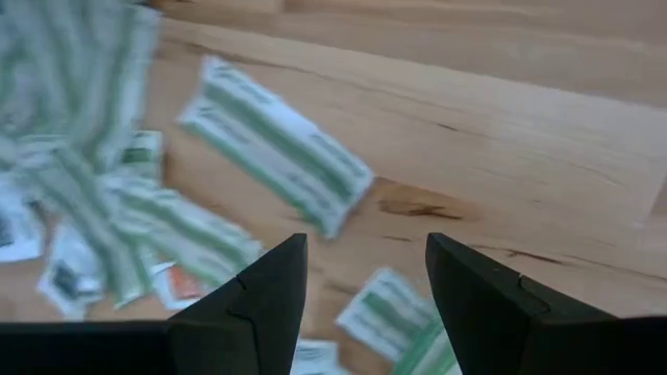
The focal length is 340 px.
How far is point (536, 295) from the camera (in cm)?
6.5
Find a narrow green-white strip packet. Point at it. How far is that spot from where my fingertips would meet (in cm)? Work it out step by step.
Where the fingertips would meet: at (372, 244), depth ≈ 10.9 cm
Narrow green-white strip packet: at (272, 141), depth ≈ 14.3 cm
Ahead = object depth - fingertip depth = 14.3 - 10.9 = 3.4 cm
Right of the fingertips ≈ -3.9 cm
Down from the fingertips ≈ -3.8 cm
Total distance = √(ahead² + right² + down²) = √(3.4² + (-3.9)² + (-3.8)²) = 6.4 cm
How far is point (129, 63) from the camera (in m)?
0.157
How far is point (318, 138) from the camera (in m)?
0.136
